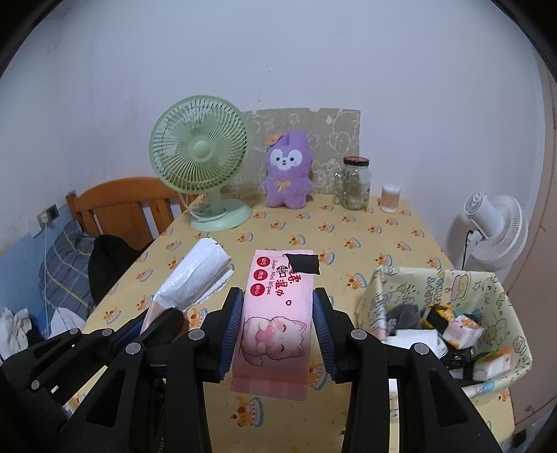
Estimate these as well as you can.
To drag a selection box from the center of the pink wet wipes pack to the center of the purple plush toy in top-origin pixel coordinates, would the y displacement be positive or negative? negative
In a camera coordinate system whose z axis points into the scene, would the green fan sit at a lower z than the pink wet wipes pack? no
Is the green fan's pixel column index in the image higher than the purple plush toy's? no
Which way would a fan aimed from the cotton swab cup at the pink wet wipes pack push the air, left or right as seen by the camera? left
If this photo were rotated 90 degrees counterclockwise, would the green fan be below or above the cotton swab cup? below
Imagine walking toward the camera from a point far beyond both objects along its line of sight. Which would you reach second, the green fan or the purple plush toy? the green fan
